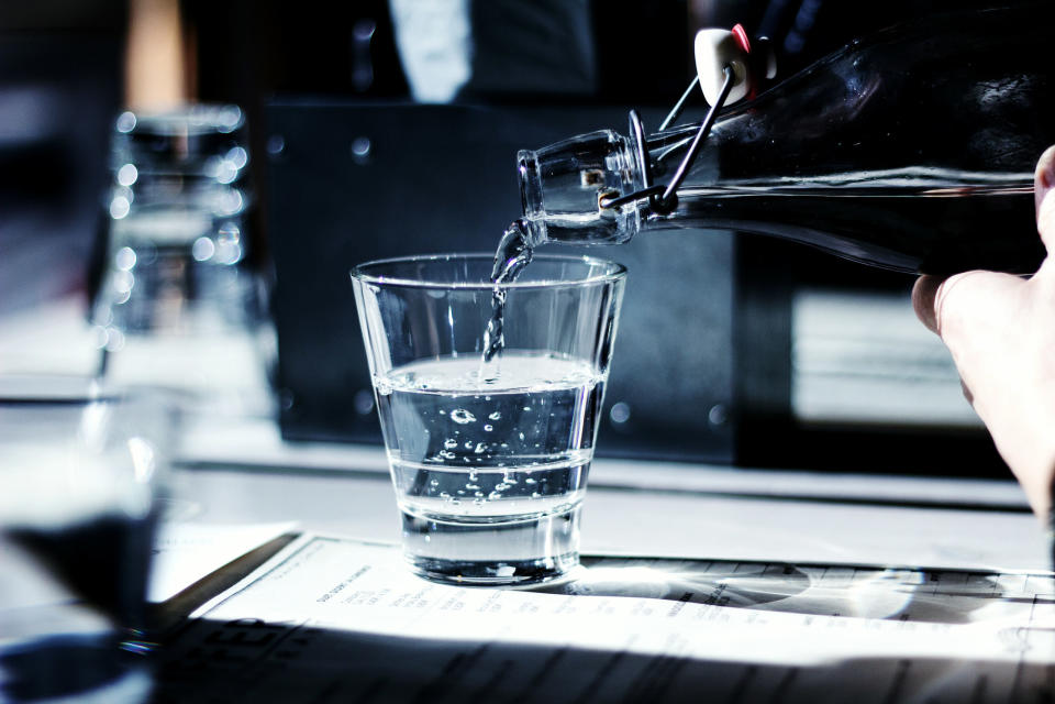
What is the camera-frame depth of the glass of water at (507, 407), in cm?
73.1
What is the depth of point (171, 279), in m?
1.455
